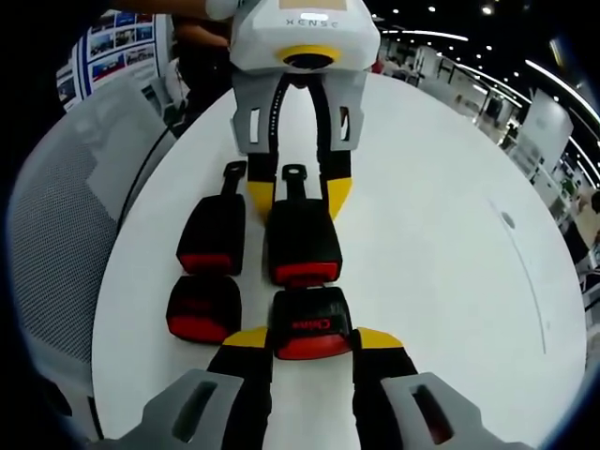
Give me the depth of point (157, 240). Roughly is fine.
About 17 centimetres
Give me the depth of point (318, 288). Roughly is fine.
About 13 centimetres
Give me the depth of point (328, 82). Roughly is fine.
About 11 centimetres
Give me the depth of point (446, 305). Roughly is fine.
About 15 centimetres
Give me the depth of point (394, 347). Roughly is fine.
About 8 centimetres
Give me the depth of point (381, 337). Roughly is fine.
About 9 centimetres
distance from camera to point (292, 138)? Roughly is fine.
About 29 centimetres
